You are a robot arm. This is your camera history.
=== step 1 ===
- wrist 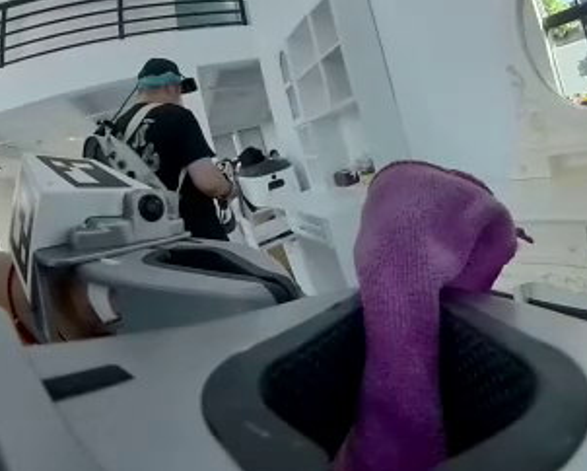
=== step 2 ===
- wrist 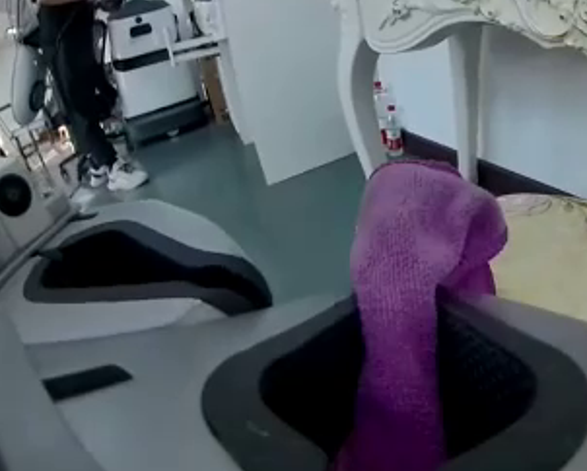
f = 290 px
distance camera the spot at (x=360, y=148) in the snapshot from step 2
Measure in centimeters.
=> 61 cm.
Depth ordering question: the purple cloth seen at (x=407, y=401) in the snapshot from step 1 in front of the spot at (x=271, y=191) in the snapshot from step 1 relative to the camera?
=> Yes.
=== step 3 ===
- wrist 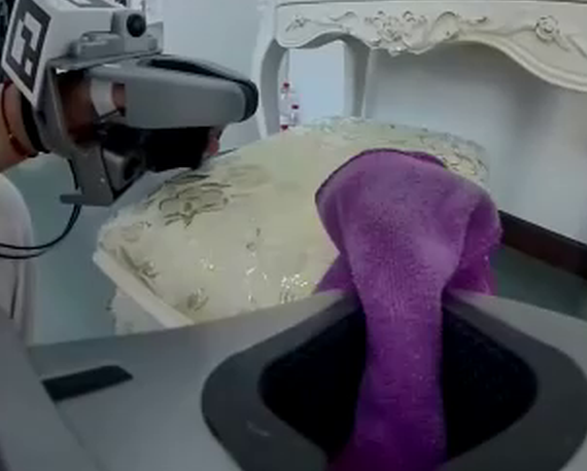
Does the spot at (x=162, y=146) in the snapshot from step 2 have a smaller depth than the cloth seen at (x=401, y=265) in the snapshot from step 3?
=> No.
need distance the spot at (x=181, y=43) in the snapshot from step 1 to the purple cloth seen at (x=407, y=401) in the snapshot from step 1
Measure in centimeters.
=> 401 cm.
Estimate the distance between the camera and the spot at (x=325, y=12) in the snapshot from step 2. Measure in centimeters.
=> 92 cm.
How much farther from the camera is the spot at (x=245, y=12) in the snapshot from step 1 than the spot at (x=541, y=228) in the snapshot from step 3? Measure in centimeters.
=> 267 cm.
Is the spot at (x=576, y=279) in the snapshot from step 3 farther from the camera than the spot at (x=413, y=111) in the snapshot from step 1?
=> No.
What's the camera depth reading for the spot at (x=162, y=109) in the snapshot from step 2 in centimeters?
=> 242 cm.
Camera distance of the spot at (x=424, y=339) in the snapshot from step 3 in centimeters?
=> 9 cm.
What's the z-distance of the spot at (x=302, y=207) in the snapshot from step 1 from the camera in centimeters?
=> 175 cm.
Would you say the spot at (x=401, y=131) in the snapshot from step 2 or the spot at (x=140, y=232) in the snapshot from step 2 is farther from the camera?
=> The spot at (x=401, y=131) in the snapshot from step 2.
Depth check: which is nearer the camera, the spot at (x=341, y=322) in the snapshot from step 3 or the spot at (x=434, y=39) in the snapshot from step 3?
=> The spot at (x=341, y=322) in the snapshot from step 3.
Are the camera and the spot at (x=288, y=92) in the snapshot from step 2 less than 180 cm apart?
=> Yes.
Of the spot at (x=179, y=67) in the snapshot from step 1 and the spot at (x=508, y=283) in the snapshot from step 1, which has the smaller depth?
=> The spot at (x=508, y=283) in the snapshot from step 1.
